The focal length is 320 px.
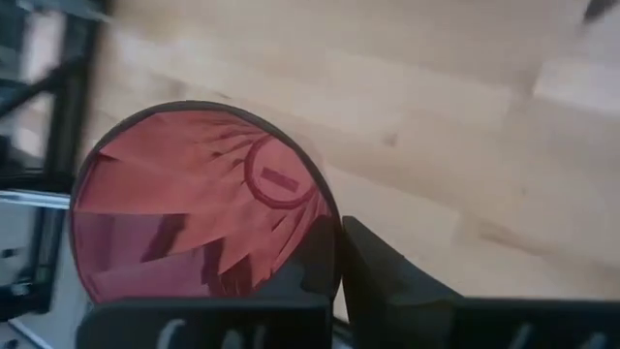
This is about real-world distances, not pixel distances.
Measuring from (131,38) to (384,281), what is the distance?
57.8 cm

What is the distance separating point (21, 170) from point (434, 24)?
0.694m

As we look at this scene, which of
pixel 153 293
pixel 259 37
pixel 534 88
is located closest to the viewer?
pixel 153 293

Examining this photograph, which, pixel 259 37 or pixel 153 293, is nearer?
pixel 153 293

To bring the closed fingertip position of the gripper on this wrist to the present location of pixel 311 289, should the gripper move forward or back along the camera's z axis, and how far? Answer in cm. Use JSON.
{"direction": "back", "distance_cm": 5.2}

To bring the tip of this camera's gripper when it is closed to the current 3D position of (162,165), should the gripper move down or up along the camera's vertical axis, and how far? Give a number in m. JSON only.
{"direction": "up", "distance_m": 0.023}

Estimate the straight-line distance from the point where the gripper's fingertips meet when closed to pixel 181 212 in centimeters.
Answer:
6.8

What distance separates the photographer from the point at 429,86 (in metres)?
0.348

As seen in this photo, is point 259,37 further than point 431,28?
Yes

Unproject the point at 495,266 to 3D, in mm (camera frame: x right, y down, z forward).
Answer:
(203, 99, 341)

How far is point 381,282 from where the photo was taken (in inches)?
2.54

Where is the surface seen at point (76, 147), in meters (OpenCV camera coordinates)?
(-0.424, -0.051, 0.567)

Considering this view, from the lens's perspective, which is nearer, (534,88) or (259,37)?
(534,88)

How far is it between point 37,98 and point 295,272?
68.7 centimetres

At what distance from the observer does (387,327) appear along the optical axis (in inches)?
2.45

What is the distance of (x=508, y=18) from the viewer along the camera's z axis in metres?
0.315

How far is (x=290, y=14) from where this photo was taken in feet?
1.304

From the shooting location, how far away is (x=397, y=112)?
0.362m

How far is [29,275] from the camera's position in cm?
60.4

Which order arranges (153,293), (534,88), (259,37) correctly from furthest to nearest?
(259,37), (534,88), (153,293)

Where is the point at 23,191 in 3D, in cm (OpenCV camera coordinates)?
(-47.5, 2.6, 51.9)

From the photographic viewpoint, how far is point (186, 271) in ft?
0.412

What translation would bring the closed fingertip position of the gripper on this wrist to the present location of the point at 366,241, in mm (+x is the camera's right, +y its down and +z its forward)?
(4, -2, -29)

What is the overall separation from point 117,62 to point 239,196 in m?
0.513

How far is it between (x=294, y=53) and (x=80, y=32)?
395mm

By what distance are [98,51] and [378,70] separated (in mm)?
473

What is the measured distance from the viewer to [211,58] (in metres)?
0.446
